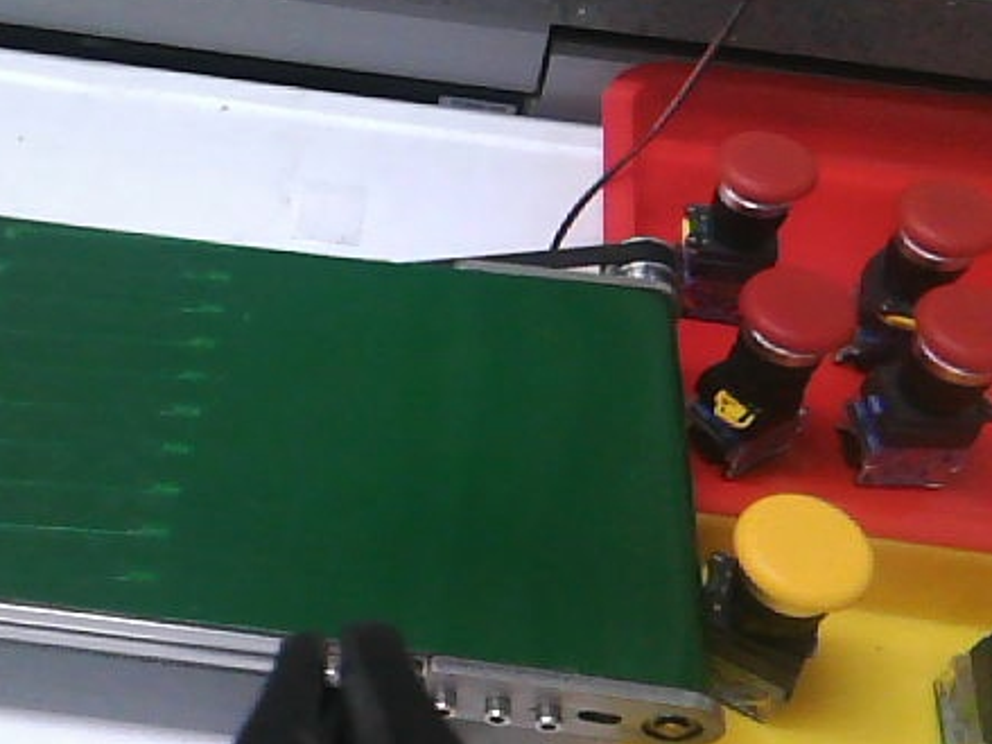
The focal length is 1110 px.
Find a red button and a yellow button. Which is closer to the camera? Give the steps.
Red button: pixel (796, 308), depth ≈ 37.2 cm
Yellow button: pixel (805, 557), depth ≈ 31.4 cm
Comparison: 31.4 < 37.2
Closer to the camera: yellow button
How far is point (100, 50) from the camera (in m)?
0.576
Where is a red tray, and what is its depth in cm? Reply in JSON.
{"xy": [875, 139], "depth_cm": 53.1}
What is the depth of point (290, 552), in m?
0.318
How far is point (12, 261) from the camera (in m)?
0.383
